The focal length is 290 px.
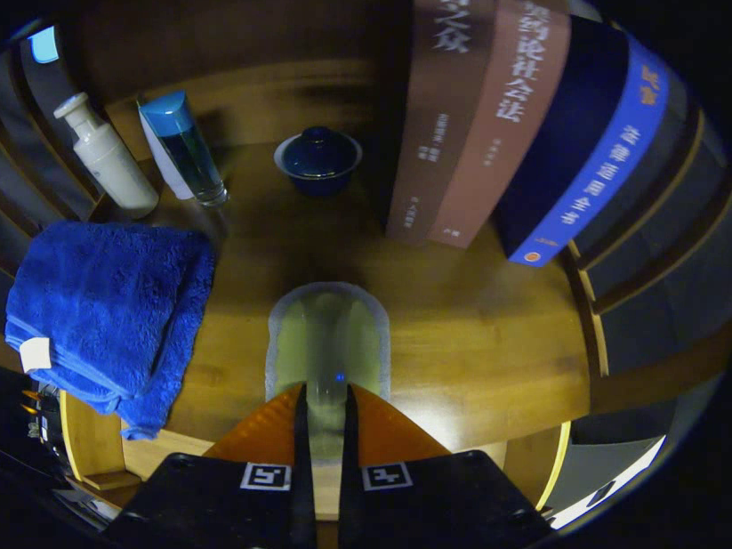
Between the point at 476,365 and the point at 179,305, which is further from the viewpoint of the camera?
the point at 476,365

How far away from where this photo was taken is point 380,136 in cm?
29.6

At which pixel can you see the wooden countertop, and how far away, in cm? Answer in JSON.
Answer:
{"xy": [466, 330], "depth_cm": 21.3}

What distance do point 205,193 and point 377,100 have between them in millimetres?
203

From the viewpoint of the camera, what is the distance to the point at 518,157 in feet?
0.461

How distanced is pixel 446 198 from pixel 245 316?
17.7cm

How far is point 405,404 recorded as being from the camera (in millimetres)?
186

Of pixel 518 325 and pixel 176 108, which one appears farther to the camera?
pixel 518 325

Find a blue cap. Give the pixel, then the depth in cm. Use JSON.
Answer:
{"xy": [169, 114], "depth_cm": 14.0}

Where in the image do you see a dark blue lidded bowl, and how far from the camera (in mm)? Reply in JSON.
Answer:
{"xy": [317, 161], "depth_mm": 219}

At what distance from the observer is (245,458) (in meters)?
0.067

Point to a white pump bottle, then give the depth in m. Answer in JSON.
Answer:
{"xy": [107, 157], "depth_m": 0.162}

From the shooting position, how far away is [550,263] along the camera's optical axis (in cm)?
24.2

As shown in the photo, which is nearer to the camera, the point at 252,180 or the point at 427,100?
the point at 427,100

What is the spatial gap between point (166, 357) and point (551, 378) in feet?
0.987

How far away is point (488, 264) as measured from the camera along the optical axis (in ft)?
0.784

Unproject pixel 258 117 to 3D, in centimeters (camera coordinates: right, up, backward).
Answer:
(-11.2, 19.9, -25.9)

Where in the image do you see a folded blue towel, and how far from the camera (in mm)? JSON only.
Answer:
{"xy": [109, 312], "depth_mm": 132}

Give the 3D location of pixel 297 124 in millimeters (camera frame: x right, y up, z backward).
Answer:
(-70, 190, -274)

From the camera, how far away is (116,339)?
12.7 cm

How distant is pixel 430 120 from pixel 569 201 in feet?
0.363

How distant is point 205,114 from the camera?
24.2cm
